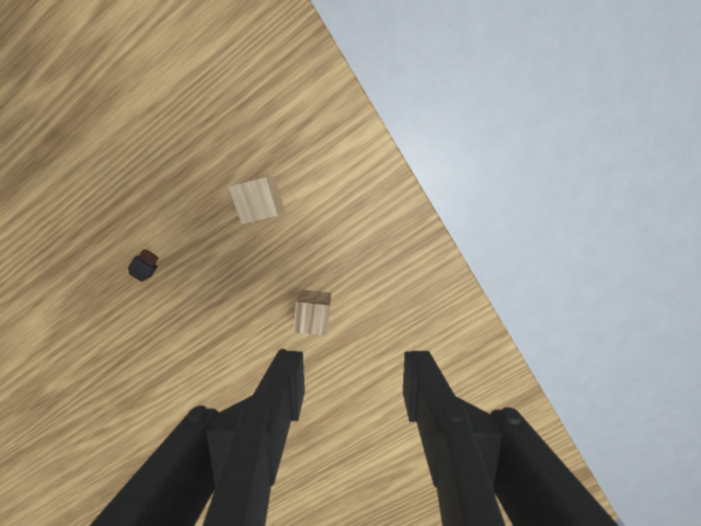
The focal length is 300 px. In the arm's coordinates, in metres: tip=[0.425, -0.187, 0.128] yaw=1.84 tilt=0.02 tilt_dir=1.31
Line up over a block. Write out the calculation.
Block: at (312, 312)
Spot straight below the gripper: (350, 260)
Offset right in the image ≈ -0.032 m
Offset up in the image ≈ -0.037 m
Image right, in the arm's axes = (cos(yaw), sin(yaw)) = (cos(1.84), sin(1.84)) = (-0.266, 0.964)
Image up, in the arm's axes = (-sin(yaw), cos(yaw)) = (-0.964, -0.266)
Move = offset right × image right + offset up × image up = -0.032 × (-0.266, 0.964) + (-0.037) × (-0.964, -0.266) = (0.044, -0.021) m
Target = tip + move = (0.425, -0.187) + (0.044, -0.021) = (0.469, -0.208) m
Distance to move = √(0.044² + (-0.021)²) = 0.049 m
Lined up already (within 0.02 m)? 0.049 ≥ 0.02, so no
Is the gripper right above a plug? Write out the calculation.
Plug: at (144, 265)
Spot straight below the gripper: (350, 260)
Offset right in the image ≈ -0.180 m
Offset up in the image ≈ 0.000 m
Image right, in the arm's axes = (cos(yaw), sin(yaw)) = (cos(1.84), sin(1.84)) = (-0.266, 0.964)
Image up, in the arm's axes = (-sin(yaw), cos(yaw)) = (-0.964, -0.266)
Move = offset right × image right + offset up × image up = -0.180 × (-0.266, 0.964) + 0.000 × (-0.964, -0.266) = (0.048, -0.174) m
Target = tip + move = (0.425, -0.187) + (0.048, -0.174) = (0.473, -0.361) m
Distance to move = √(0.048² + (-0.174)²) = 0.180 m
Lined up (within 0.02 m)? 0.180 ≥ 0.02, so no
